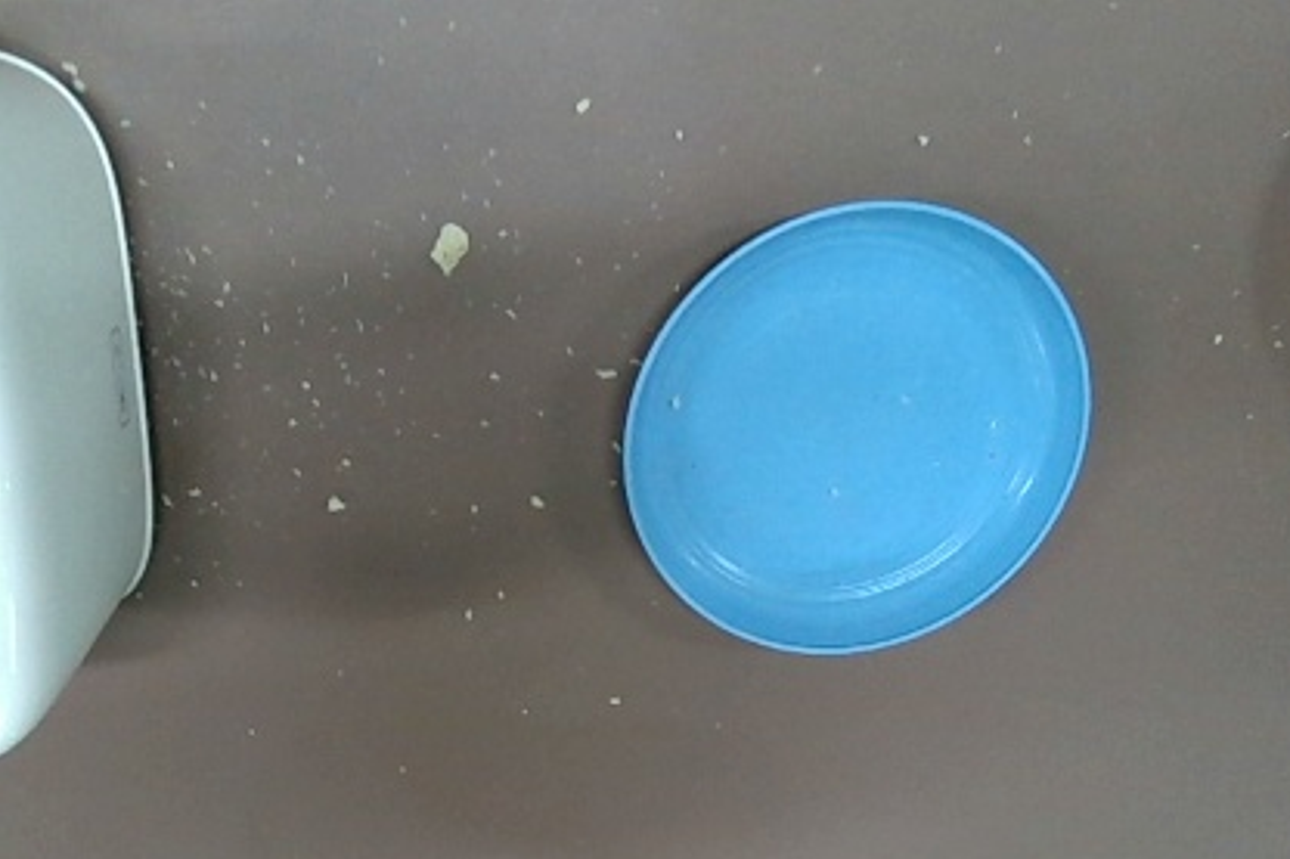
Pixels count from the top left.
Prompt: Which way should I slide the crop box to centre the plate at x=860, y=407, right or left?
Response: right

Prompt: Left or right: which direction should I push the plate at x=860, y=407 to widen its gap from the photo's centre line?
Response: right

